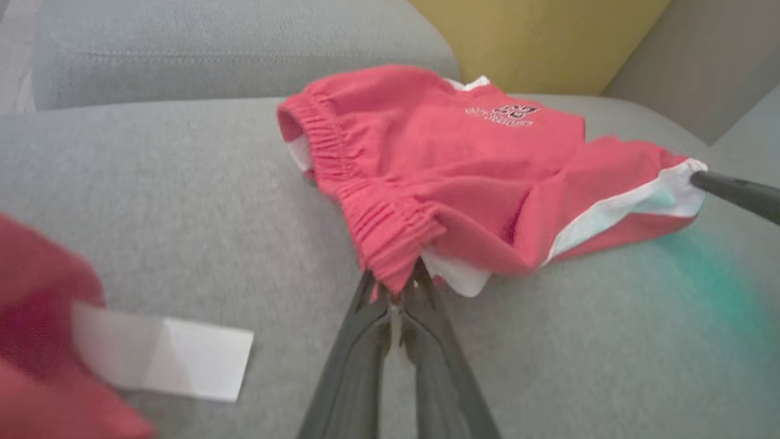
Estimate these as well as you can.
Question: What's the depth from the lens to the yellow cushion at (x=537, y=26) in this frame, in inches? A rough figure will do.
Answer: About 19 in

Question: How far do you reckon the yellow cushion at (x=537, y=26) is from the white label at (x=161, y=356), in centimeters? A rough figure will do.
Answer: About 60 cm

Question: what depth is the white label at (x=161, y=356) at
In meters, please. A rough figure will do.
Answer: About 0.12 m

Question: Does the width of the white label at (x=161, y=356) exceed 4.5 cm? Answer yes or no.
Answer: No

